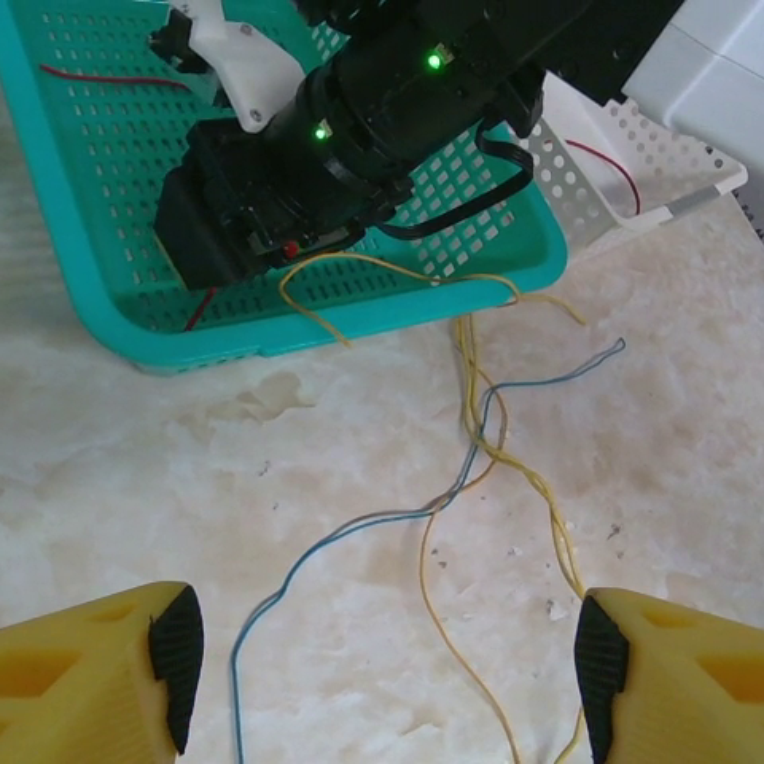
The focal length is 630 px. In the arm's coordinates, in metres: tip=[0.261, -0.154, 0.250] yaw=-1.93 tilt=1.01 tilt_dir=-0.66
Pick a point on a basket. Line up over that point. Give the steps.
Basket: pixel (77, 239)
Where the gripper would land: (166, 681)
Offset right in the image ≈ -0.073 m
Offset up in the image ≈ 0.147 m
Image right, in the arm's axes = (cos(yaw), sin(yaw)) = (cos(-1.93), sin(-1.93)) = (-0.352, -0.936)
Image up, in the arm's axes = (-sin(yaw), cos(yaw)) = (0.936, -0.352)
Move = offset right · image right + offset up · image up = -0.073 · (-0.352, -0.936) + 0.147 · (0.936, -0.352) = (0.163, 0.017) m
Goal = tip + move = (0.261, -0.154) + (0.163, 0.017) = (0.424, -0.137) m
Distance to move = √(0.163² + 0.017²) = 0.164 m
Lined up before the move (within 0.02 m)? 0.164 ≥ 0.02, so no
